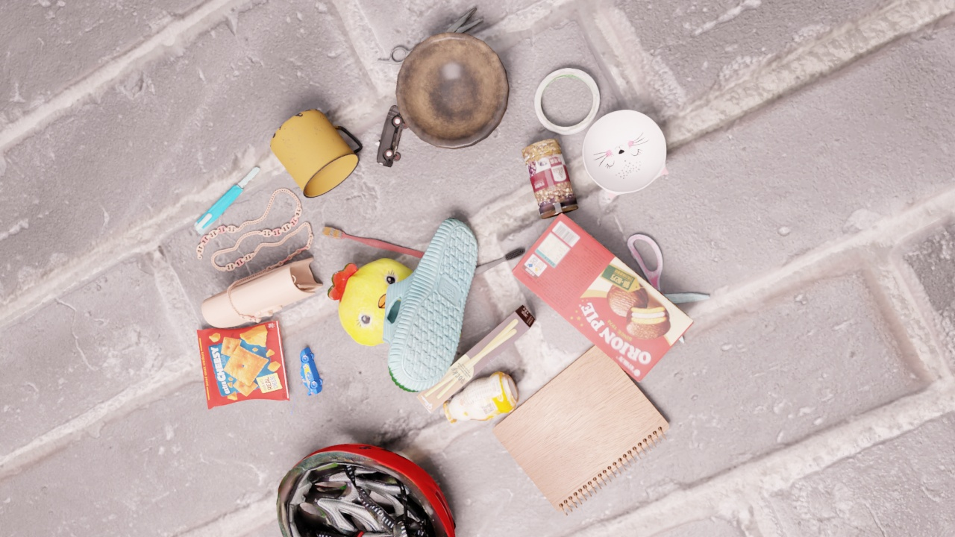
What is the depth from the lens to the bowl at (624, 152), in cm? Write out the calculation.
Opposite edges: (624, 109), (624, 194)
Actual span parallel to the image plane ≈ 12.1 cm
Span in pixels = 194 - 109 = 85 px
Focal length ≈ 680 px
Depth = focal length × actual span / span in pixels = 680 × 12.1 / 85 = 96.8 cm
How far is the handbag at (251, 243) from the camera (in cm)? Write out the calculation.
Opposite edges: (203, 300), (311, 246)
Actual span parallel to the image plane ≈ 18.5 cm
Span in pixels = √((311 - 203)² + (300 - 246)²) = 121 px
Depth = focal length × actual span / span in pixels = 680 × 18.5 / 121 = 104.0 cm
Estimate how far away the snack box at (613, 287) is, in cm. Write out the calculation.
Opposite edges: (537, 239), (667, 352)
Actual span parallel to the image plane ≈ 24.3 cm
Span in pixels = √((667 - 537)² + (352 - 239)²) = 172 px
Depth = focal length × actual span / span in pixels = 680 × 24.3 / 172 = 96.1 cm
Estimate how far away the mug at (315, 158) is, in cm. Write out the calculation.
Opposite edges: (292, 116), (341, 183)
Actual span parallel to the image plane ≈ 12.5 cm
Span in pixels = √((341 - 292)² + (183 - 116)²) = 83 px
Depth = focal length × actual span / span in pixels = 680 × 12.5 / 83 = 102.4 cm
